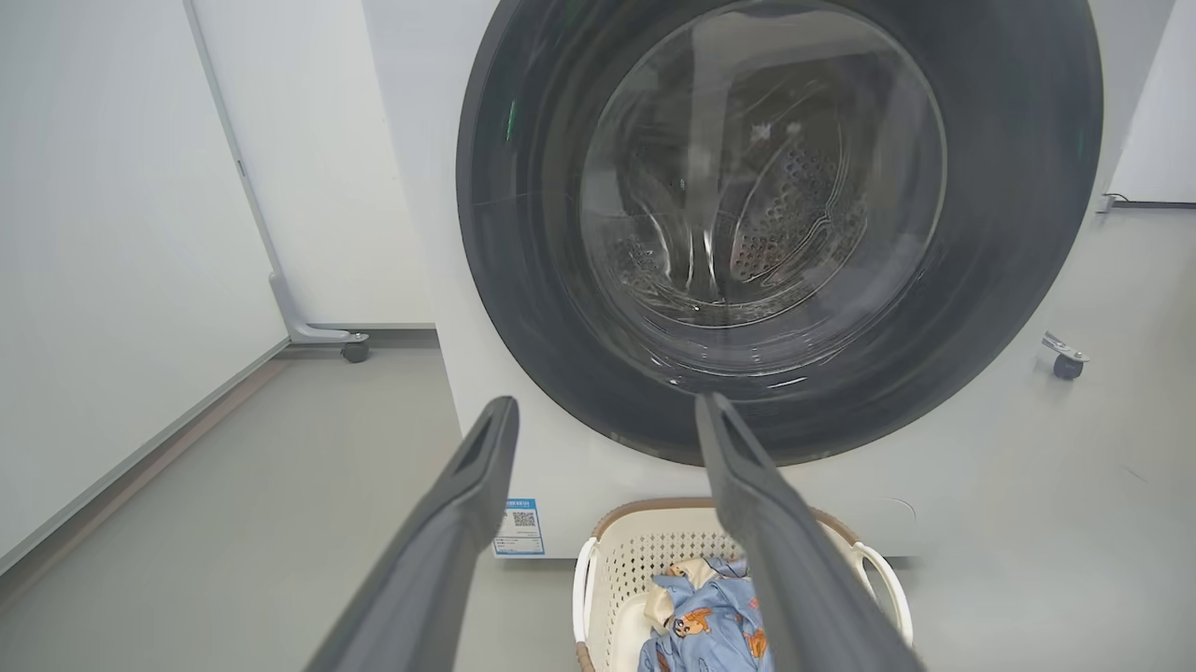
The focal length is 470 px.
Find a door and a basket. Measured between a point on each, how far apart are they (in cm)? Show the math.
Door: pixel (522, 281), depth ≈ 40.4 cm
Basket: pixel (634, 551), depth ≈ 53.7 cm
Difference across the image ≈ 31.9 cm
Depth difference = 53.7 - 40.4 = 13.3 cm
Total distance = √(difference across the image² + depth difference²) = √(31.9² + 13.3²) = 34.6 cm
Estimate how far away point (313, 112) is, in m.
0.882
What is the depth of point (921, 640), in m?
0.494
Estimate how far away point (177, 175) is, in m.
0.796
